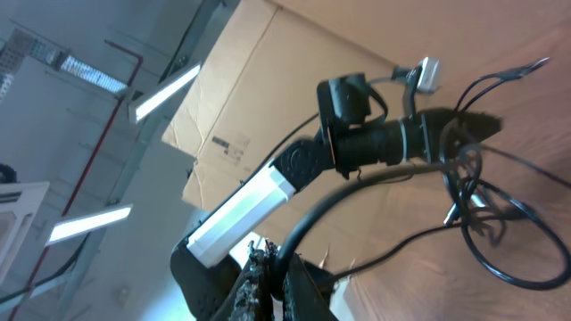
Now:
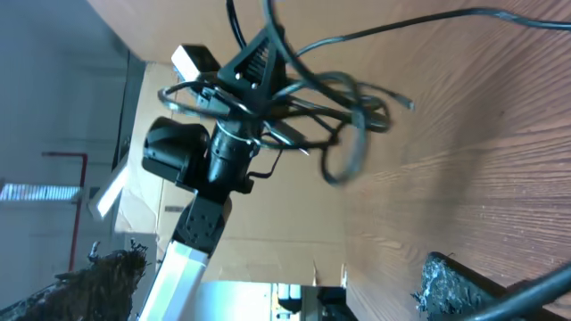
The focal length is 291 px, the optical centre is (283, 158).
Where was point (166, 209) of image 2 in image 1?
[213, 139]
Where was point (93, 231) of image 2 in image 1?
[123, 130]
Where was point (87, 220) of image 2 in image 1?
[121, 118]
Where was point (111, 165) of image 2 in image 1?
[160, 77]
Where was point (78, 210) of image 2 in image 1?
[117, 106]
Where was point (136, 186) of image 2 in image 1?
[195, 108]
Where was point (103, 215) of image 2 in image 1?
[138, 119]
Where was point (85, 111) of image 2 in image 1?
[155, 16]
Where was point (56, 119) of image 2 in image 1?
[127, 14]
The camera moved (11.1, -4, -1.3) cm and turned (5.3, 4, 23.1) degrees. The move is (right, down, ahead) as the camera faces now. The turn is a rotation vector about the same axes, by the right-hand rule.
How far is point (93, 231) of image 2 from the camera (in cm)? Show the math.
Match in image 1: (123, 130)
Lens distortion: small
Corrected for the turn = (123, 130) rotated by (-5.3, -4, -23.1) degrees = (102, 228)
Shift in x = 102 - 93 = 9 px, too small to triangulate
Depth by eye: about 282.8 cm
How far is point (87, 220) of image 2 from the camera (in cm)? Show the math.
Match in image 1: (121, 118)
Lens distortion: small
Corrected for the turn = (121, 118) rotated by (-5.3, -4, -23.1) degrees = (96, 217)
Shift in x = 96 - 87 = 9 px, too small to triangulate
Depth by eye: about 283.1 cm
